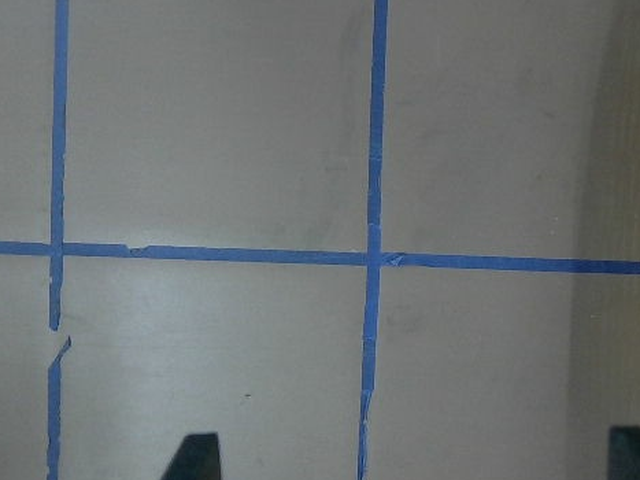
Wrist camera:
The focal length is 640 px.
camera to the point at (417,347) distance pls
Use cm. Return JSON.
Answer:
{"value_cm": 48.7}
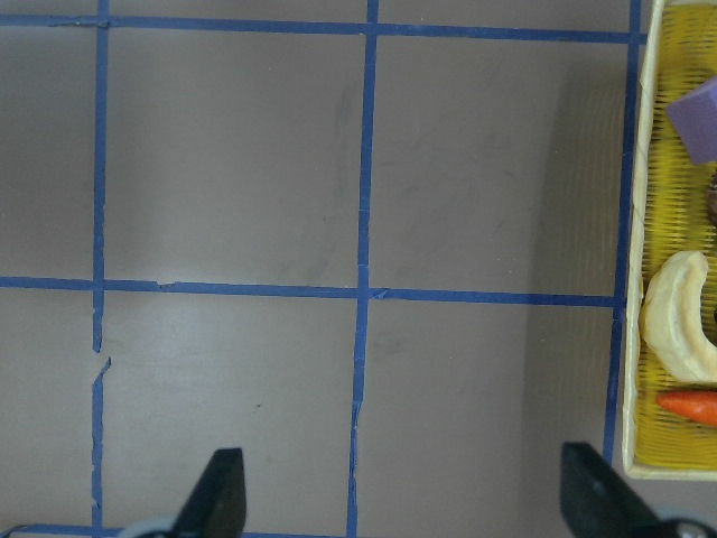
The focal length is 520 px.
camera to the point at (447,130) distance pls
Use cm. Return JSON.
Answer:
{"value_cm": 46.9}
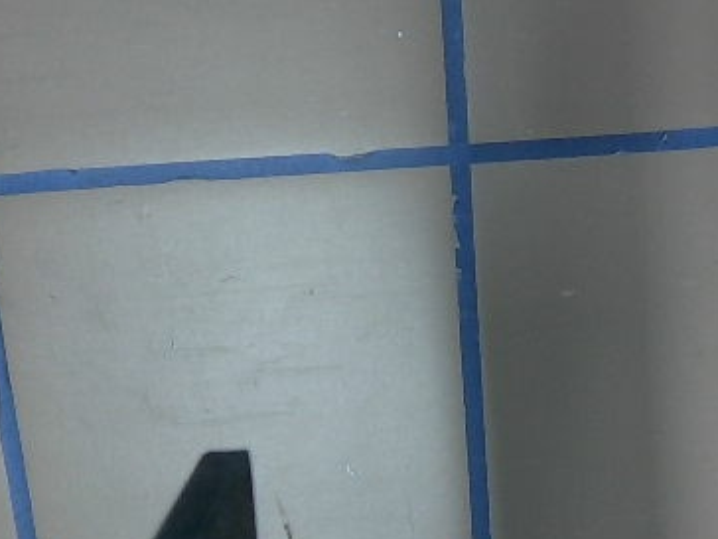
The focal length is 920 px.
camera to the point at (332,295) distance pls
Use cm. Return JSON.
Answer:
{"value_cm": 47.0}
